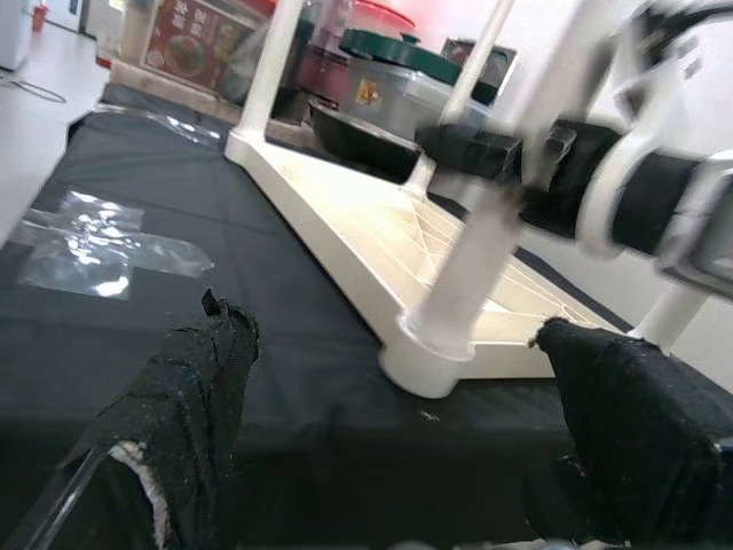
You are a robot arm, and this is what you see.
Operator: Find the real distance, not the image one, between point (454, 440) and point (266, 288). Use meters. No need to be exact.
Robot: 0.18 m
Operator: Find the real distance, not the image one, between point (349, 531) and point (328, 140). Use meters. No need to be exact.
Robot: 0.97 m
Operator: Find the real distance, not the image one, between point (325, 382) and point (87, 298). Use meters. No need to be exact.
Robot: 0.14 m
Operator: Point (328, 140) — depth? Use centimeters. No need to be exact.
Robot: 111 cm
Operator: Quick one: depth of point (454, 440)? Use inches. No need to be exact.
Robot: 11 in
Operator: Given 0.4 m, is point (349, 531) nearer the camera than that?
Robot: yes
